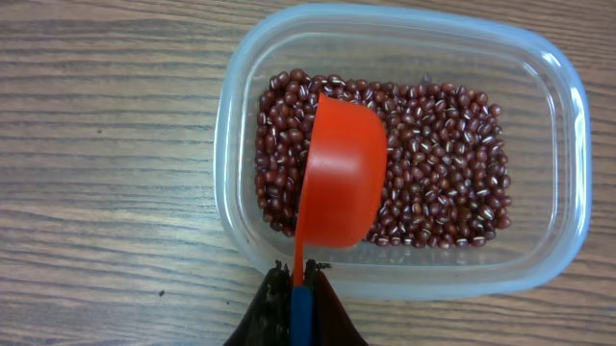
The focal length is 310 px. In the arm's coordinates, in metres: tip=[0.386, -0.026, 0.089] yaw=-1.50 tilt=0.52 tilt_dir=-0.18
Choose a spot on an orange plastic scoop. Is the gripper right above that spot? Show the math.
Orange plastic scoop: at (347, 154)
Where the gripper would land: (283, 240)
Error right in the picture ≈ 0.017 m
Error up in the picture ≈ 0.043 m
Picture right, in the arm's axes = (cos(yaw), sin(yaw)) = (cos(-1.50), sin(-1.50)) = (0.071, -0.997)
Picture up, in the arm's axes = (-sin(yaw), cos(yaw)) = (0.997, 0.071)
Move = error right · picture right + error up · picture up = 0.017 · (0.071, -0.997) + 0.043 · (0.997, 0.071) = (0.044, -0.014) m
New position = tip + move = (0.386, -0.026) + (0.044, -0.014) = (0.430, -0.040) m
Length of the move = √(0.044² + (-0.014)²) = 0.046 m
Lined up (within 0.02 m)? 0.046 ≥ 0.02, so no
